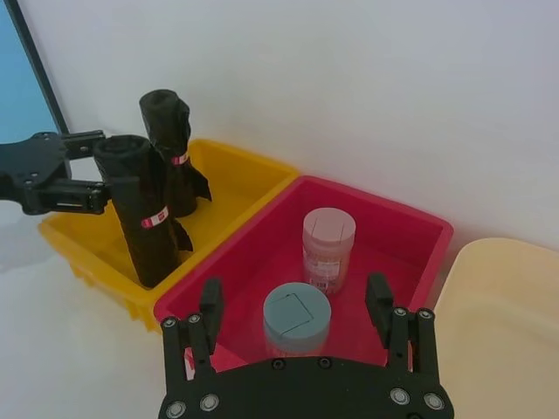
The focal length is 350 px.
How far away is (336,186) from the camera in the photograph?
15.89 inches

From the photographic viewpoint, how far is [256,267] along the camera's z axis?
0.374 meters

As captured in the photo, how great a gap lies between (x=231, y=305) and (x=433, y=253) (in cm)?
20.1

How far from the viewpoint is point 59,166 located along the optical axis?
9.27 inches

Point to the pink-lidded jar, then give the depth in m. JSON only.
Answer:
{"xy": [329, 240], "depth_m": 0.310}

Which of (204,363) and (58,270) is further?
(58,270)

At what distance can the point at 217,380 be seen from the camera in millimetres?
108

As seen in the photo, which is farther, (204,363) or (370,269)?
(370,269)

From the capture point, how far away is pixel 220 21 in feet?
1.309

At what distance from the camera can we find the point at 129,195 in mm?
284

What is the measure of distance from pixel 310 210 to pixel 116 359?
0.259 meters

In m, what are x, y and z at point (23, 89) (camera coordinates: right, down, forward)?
(-0.546, -0.259, 0.731)

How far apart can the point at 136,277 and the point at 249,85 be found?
263 mm

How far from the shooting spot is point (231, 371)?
0.111 meters

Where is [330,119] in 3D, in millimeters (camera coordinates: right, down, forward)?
(59, -101, 382)

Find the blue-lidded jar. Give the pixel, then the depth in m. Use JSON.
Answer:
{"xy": [297, 319], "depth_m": 0.243}

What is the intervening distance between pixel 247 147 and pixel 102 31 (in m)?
0.312

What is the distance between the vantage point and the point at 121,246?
416mm

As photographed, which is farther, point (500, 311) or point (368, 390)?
point (500, 311)
